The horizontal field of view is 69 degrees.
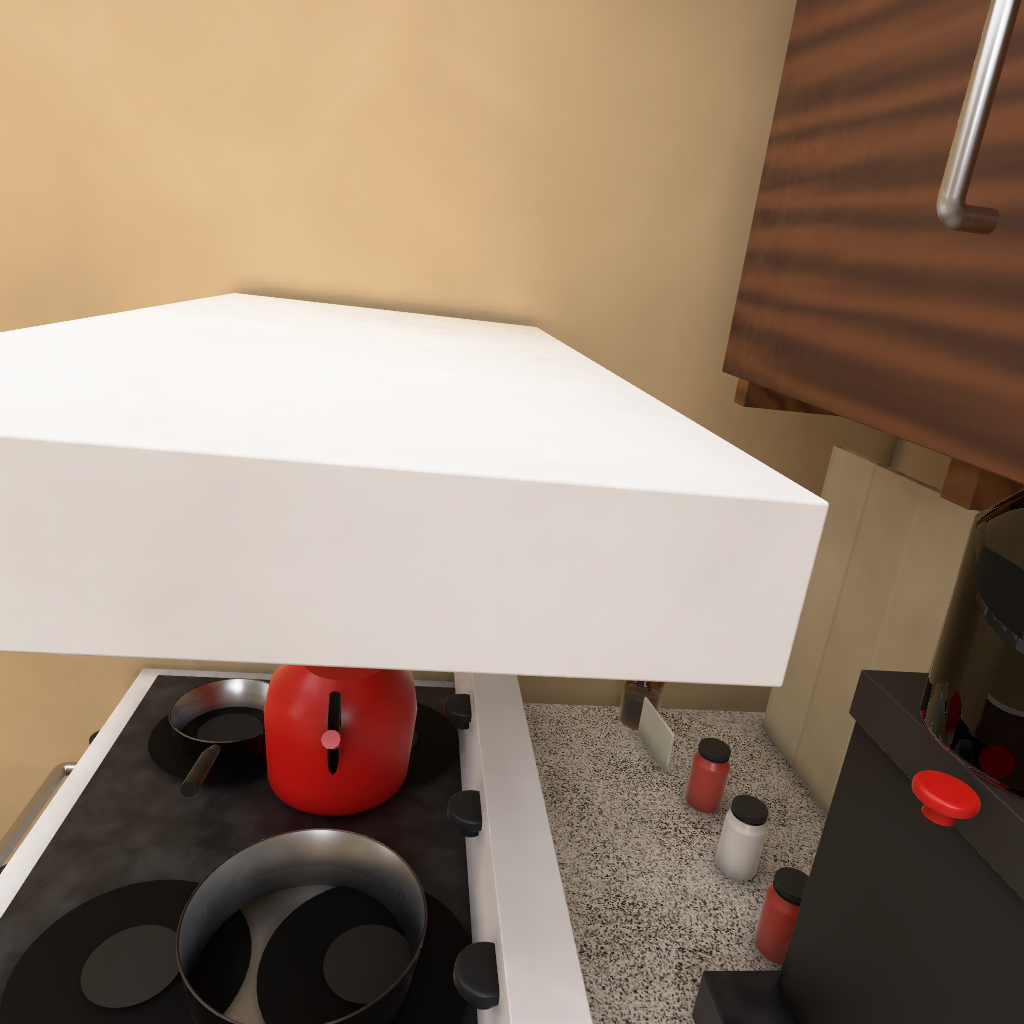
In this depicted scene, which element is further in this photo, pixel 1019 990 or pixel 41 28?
pixel 41 28

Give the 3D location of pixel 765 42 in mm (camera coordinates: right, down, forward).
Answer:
(405, -751, 1186)

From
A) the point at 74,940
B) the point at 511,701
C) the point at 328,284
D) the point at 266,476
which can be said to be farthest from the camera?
the point at 328,284

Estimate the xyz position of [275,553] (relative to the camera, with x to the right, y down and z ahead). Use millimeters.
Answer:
(-104, 18, 326)

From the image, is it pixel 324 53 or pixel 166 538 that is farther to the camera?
pixel 324 53

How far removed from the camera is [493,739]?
3.203ft

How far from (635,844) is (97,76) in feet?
4.62

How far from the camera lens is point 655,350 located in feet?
4.35

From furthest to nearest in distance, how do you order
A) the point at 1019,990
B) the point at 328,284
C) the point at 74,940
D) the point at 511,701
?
1. the point at 328,284
2. the point at 511,701
3. the point at 74,940
4. the point at 1019,990

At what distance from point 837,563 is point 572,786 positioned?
59.0cm

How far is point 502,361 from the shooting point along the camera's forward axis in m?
0.73

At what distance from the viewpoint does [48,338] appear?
0.54 meters

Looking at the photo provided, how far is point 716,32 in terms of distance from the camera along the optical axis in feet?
3.85

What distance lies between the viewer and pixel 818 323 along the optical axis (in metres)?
0.84

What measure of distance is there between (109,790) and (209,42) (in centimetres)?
110.4

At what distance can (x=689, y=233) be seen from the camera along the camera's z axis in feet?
4.16

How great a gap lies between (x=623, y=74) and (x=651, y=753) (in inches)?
45.38

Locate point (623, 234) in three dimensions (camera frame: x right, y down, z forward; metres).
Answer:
(0.189, -0.470, 1.256)

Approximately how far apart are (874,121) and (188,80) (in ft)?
3.16

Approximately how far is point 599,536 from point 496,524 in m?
0.05

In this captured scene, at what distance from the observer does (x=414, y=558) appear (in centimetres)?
33.4

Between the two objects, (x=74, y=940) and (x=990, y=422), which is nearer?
(x=990, y=422)

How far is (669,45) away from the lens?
117.3cm
